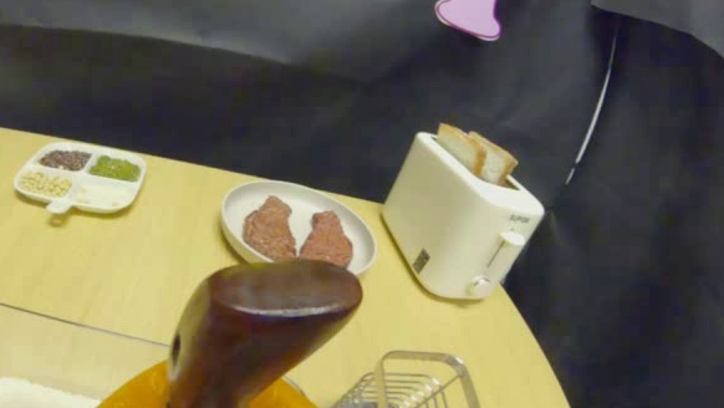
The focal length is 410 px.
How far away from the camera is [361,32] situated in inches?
26.48

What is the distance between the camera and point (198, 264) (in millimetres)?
364

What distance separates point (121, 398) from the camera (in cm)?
9.0

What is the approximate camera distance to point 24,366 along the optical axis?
7.04 inches

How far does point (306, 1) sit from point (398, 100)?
0.880 ft

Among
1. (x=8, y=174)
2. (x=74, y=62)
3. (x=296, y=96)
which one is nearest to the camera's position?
(x=8, y=174)

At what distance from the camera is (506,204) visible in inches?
17.20

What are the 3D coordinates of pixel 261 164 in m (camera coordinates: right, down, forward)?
(-0.185, -0.083, 0.728)

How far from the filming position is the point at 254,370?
0.075 meters

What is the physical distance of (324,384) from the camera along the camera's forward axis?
0.982 ft

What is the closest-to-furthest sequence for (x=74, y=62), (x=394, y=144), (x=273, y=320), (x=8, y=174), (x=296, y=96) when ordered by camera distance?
(x=273, y=320)
(x=8, y=174)
(x=74, y=62)
(x=296, y=96)
(x=394, y=144)

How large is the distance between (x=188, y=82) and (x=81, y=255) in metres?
0.418

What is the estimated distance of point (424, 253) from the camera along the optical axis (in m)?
0.494

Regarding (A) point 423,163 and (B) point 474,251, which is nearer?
(B) point 474,251

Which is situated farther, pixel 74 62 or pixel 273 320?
pixel 74 62

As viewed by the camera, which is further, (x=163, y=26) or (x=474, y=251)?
(x=163, y=26)

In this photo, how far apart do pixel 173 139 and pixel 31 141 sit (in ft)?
0.837

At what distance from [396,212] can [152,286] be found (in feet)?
1.199

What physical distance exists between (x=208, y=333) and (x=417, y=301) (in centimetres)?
41.8

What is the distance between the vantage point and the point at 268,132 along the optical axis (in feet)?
2.294

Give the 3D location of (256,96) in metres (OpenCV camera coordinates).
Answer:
(-0.172, -0.213, 0.658)

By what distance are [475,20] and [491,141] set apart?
0.298 metres

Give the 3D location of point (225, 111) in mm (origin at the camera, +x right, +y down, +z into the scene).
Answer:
(-228, -184, 650)
